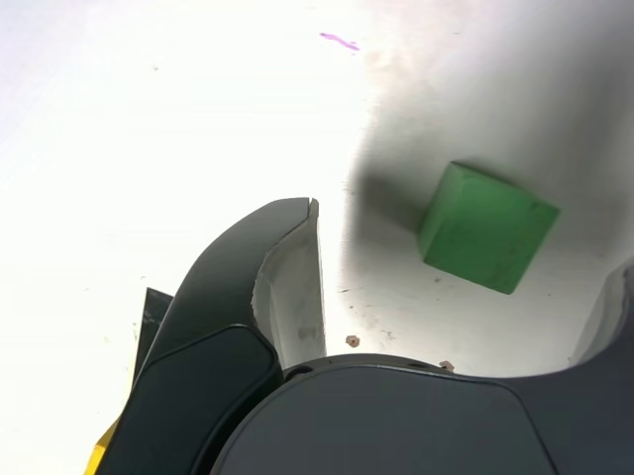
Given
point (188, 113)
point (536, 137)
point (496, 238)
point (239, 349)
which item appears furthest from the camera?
point (188, 113)

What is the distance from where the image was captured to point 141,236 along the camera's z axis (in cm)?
22.8

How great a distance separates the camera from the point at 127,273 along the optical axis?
9.37 inches

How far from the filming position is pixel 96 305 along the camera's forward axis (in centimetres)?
25.0

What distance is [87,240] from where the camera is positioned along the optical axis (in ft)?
0.77

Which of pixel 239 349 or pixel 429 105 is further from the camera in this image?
pixel 429 105

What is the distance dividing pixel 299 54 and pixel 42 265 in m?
0.21

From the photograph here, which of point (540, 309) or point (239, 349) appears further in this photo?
point (540, 309)

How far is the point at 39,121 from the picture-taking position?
215 mm

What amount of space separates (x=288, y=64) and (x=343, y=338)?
0.495ft

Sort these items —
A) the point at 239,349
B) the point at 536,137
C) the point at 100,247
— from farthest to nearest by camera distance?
1. the point at 100,247
2. the point at 536,137
3. the point at 239,349

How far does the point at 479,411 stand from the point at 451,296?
16.2 centimetres

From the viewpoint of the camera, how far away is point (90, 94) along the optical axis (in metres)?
0.20

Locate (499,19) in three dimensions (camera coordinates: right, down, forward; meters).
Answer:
(0.080, -0.094, 0.164)

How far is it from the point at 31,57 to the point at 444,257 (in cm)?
23.4

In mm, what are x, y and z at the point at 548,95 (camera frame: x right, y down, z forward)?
(104, -63, 170)

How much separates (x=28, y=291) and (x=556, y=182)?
0.32 metres

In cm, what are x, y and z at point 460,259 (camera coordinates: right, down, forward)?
(6.0, 0.9, 15.9)

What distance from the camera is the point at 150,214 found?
22.2 cm

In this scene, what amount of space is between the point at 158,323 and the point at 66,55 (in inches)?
6.28

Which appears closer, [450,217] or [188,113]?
[450,217]

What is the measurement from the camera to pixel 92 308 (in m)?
0.25

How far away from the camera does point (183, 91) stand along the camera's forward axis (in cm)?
19.7
